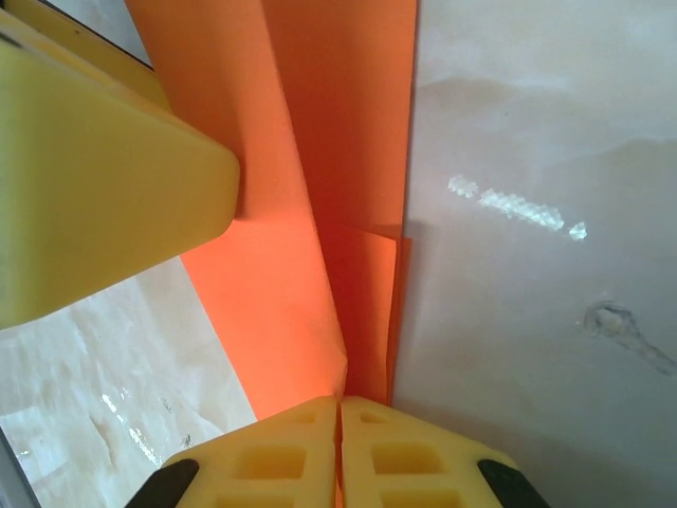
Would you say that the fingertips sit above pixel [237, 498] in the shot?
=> Yes
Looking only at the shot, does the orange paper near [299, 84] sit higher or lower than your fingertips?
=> Higher
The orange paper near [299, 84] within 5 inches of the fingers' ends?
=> Yes
